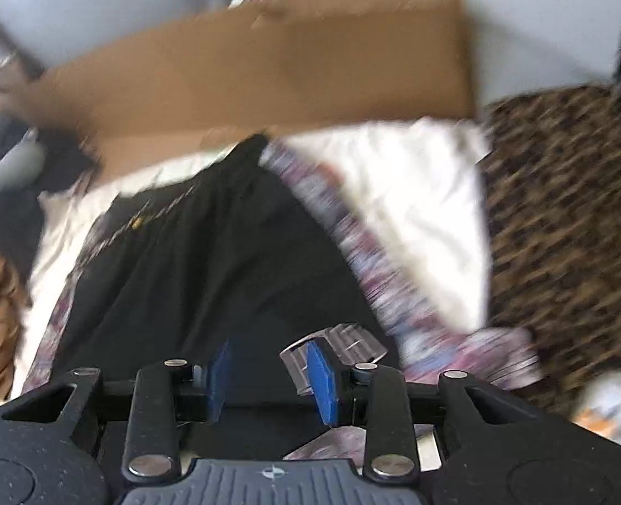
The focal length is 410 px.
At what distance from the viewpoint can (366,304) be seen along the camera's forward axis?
0.433 meters

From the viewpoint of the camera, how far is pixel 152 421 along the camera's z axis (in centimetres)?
6.7

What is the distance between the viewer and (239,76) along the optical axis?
1.820 feet

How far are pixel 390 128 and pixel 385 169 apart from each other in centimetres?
5.9

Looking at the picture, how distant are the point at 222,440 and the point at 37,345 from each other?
1.341ft

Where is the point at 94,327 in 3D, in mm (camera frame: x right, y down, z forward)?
(-316, 111, 544)

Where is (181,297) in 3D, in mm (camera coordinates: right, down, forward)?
(-162, 57, 503)

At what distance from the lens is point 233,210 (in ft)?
1.785

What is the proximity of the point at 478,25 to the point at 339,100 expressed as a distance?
8.85 inches

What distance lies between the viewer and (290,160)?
0.532m

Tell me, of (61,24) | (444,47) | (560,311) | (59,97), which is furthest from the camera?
(59,97)

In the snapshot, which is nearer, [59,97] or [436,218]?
[436,218]

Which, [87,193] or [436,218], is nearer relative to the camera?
[436,218]

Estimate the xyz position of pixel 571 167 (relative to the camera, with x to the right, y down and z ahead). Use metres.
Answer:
(0.267, -0.085, 0.354)

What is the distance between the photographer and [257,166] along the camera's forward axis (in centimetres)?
55.1

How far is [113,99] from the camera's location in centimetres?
68.2

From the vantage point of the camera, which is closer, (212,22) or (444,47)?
(444,47)

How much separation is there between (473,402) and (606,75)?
51.2cm

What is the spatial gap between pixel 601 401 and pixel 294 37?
20.34 inches

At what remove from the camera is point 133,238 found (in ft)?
1.884

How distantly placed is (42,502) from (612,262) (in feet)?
1.398

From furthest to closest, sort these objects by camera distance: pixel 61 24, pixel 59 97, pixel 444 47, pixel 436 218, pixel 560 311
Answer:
pixel 59 97 > pixel 61 24 > pixel 436 218 > pixel 444 47 > pixel 560 311

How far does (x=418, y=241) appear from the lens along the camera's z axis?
0.462 metres
